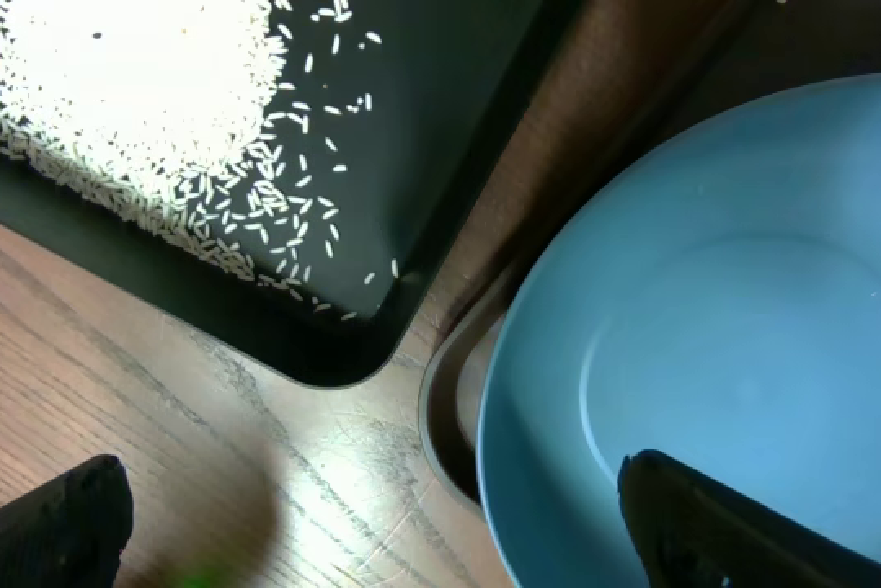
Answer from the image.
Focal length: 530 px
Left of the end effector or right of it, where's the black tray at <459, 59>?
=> Right
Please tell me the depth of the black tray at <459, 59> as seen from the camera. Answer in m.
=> 0.183m
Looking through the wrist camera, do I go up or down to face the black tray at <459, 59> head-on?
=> Up
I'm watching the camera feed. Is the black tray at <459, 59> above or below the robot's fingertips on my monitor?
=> Above
